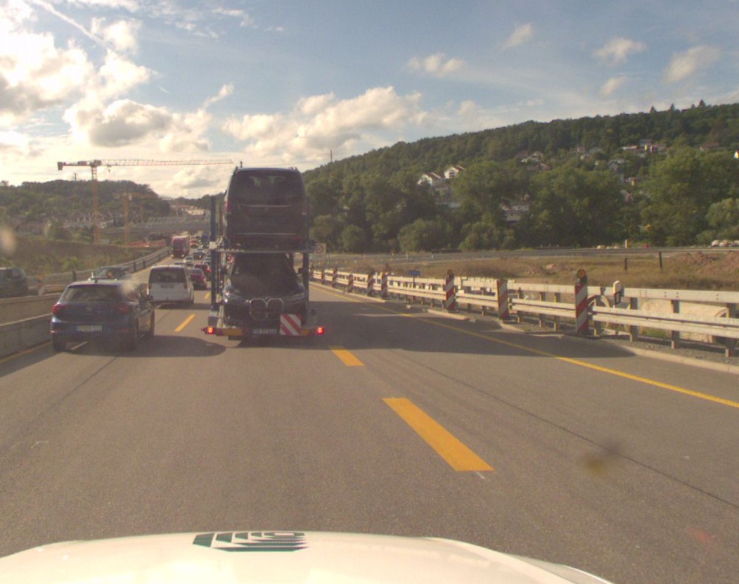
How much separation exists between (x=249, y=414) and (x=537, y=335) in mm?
11723

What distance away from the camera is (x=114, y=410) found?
291 inches

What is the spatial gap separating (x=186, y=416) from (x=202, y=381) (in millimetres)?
2319

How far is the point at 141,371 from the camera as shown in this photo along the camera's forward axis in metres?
10.4

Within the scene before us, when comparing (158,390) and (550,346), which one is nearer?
(158,390)

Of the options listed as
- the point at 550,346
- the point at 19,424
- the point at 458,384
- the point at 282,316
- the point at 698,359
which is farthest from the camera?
the point at 550,346

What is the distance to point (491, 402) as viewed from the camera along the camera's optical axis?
8.37m

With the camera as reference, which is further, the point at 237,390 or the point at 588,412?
the point at 237,390

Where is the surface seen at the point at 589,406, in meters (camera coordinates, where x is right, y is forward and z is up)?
(2.36, 8.32, -1.25)

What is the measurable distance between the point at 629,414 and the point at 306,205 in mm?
11106

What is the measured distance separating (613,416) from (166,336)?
11.3m

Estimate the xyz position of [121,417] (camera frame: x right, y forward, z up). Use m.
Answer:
(-2.67, 6.96, -1.33)

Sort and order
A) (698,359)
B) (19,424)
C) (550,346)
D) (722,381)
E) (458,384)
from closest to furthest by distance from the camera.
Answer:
1. (19,424)
2. (458,384)
3. (722,381)
4. (698,359)
5. (550,346)

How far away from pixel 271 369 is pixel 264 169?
17.8 ft

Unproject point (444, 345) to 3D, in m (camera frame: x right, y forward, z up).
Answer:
(1.36, 14.50, -1.07)

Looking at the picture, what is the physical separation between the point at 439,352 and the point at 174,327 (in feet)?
28.5

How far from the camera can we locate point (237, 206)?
47.0 feet

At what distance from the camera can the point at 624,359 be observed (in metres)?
12.6

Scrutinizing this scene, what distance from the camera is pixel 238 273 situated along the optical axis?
50.2 ft

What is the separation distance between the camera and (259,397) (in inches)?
331

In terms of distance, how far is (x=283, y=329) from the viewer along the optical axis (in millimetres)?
13986

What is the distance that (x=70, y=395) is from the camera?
8304 millimetres

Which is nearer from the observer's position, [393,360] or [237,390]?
[237,390]
